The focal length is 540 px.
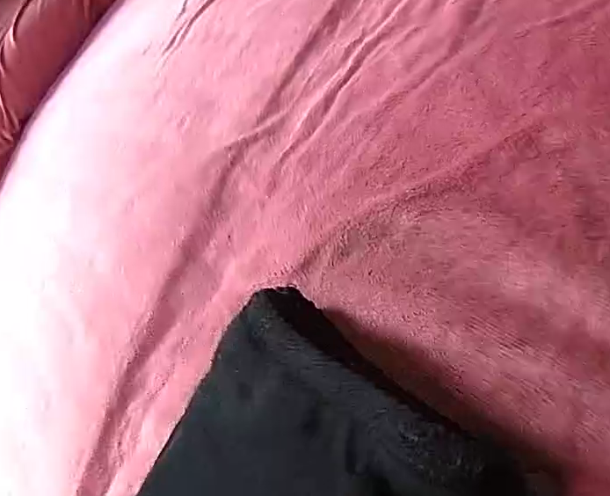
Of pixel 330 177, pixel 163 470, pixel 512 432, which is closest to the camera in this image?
pixel 512 432

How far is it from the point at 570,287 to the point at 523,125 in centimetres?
7.2

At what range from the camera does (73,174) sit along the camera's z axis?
0.567 meters

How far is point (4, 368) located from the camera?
0.509 meters

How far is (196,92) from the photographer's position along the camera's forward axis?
0.412 metres

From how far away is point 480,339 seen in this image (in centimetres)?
16.4

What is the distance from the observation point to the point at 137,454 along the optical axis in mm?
271

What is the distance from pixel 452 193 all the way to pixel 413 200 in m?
0.017

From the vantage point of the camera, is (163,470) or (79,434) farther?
(79,434)

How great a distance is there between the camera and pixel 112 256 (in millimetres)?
389

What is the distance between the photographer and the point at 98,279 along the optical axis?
392 millimetres

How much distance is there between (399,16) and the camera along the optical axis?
0.285 m

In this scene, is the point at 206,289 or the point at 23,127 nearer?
the point at 206,289

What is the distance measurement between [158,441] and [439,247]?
0.173 metres

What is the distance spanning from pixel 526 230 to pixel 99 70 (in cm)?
72.9

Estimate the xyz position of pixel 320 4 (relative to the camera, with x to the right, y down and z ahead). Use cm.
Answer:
(0.2, -16.9, 35.0)

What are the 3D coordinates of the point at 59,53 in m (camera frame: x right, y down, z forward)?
(-0.541, -0.424, 1.020)

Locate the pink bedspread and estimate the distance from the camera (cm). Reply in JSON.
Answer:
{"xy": [450, 84], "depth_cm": 22.9}
